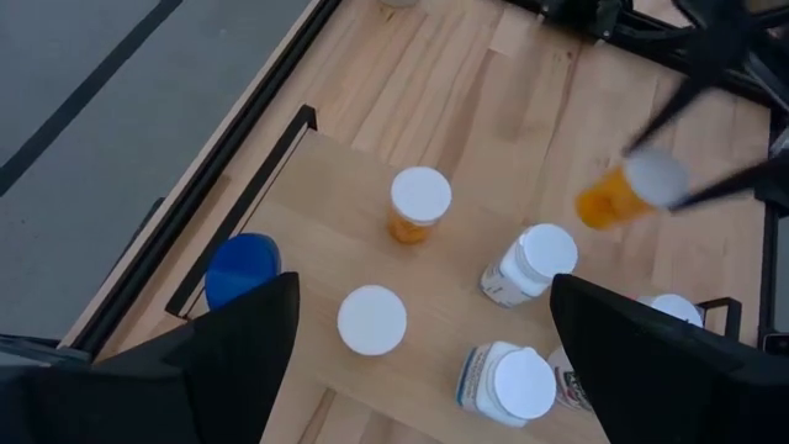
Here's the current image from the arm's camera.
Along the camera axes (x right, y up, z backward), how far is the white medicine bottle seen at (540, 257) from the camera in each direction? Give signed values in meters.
(0.100, -0.022, -0.279)
